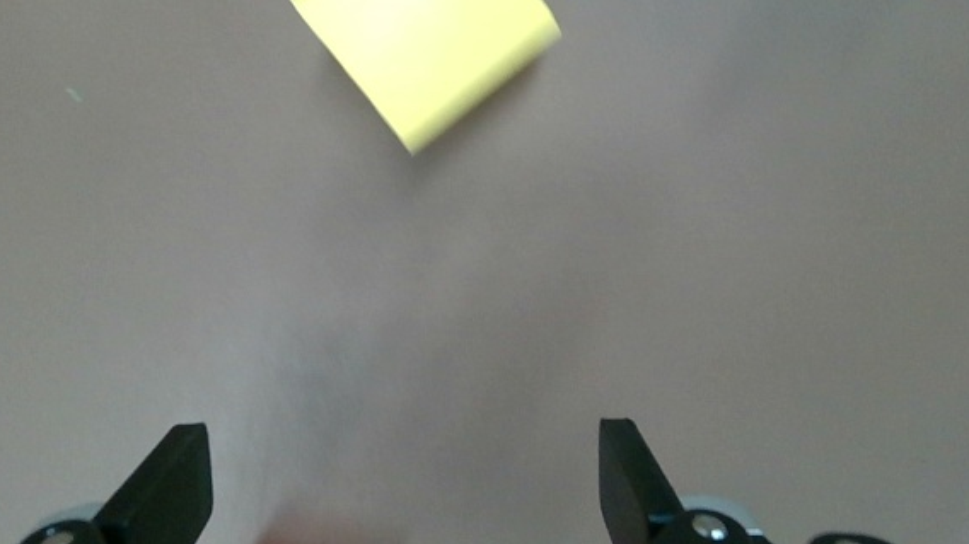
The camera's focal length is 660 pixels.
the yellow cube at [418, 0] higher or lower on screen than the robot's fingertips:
higher
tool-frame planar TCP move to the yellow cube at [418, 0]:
right: 0.1 centimetres, up: 11.5 centimetres
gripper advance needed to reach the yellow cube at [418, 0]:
6.5 centimetres
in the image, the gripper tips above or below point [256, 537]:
above
